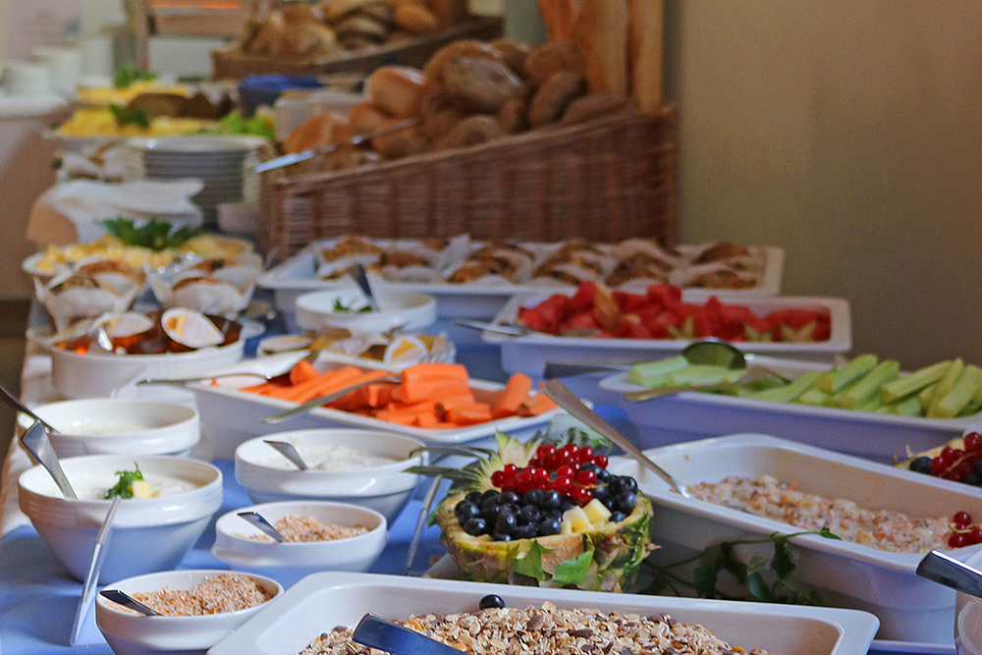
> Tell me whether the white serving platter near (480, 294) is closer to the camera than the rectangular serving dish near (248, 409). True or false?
false
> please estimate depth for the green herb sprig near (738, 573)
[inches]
Depth: 42.3 inches.
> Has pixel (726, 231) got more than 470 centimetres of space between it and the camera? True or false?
false
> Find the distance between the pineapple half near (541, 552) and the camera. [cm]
Approximately 101.8 centimetres.
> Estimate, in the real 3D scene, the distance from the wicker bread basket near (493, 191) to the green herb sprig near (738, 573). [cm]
About 122.0 centimetres.
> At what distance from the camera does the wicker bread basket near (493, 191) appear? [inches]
I'd say 88.0 inches.
